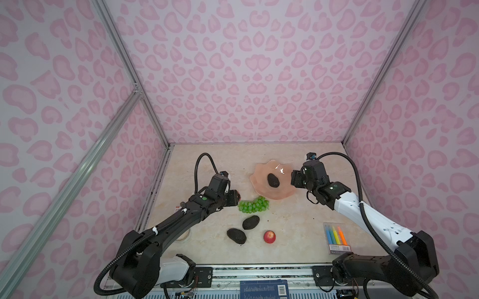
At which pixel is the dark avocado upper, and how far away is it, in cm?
(249, 223), 84.9 cm
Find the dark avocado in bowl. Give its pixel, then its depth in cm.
(272, 180), 99.9 cm
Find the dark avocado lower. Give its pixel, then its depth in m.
(238, 236), 0.807 m
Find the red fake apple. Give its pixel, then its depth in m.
(269, 236), 0.812 m
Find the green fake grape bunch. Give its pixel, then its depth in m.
(260, 203), 0.911 m
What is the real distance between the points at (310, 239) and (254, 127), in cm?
69.9
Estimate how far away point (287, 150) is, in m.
1.202
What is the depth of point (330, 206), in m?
0.583
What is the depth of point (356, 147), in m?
1.154
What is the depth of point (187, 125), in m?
1.154
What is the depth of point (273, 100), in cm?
103.6
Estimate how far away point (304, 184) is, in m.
0.719
